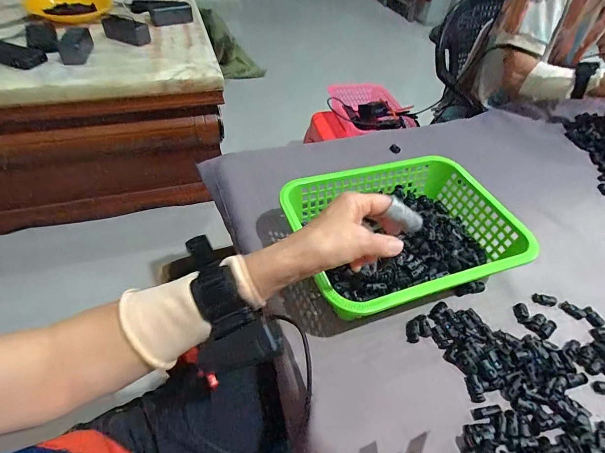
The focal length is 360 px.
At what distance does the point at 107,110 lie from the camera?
2.995ft

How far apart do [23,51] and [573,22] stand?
1.348 meters

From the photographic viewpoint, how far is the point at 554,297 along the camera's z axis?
19.49 inches

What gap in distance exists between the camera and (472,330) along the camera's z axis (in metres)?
0.445

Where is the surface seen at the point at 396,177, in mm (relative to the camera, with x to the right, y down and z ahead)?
(148, -77, 562)

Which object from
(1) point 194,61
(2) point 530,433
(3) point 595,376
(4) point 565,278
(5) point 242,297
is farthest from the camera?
(1) point 194,61

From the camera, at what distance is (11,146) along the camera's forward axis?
91.9cm

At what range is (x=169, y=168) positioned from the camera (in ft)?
3.733

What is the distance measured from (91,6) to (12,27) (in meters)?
0.271

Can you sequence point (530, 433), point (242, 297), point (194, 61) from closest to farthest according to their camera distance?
point (242, 297), point (530, 433), point (194, 61)

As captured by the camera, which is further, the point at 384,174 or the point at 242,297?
the point at 384,174

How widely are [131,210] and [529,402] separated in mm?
1197

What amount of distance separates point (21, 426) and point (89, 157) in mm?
915

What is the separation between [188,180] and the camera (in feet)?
3.921

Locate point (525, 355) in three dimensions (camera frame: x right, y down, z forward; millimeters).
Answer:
(262, 152, 419)

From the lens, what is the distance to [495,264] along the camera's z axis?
0.431 meters

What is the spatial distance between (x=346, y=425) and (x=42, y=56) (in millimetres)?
1149

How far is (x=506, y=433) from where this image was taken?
0.368 meters

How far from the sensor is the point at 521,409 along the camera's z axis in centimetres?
38.6

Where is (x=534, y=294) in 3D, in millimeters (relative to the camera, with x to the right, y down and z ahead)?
(324, 95, 498)

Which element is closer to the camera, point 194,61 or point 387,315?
point 387,315

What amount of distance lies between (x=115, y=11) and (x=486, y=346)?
4.376 feet

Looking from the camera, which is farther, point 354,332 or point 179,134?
point 179,134
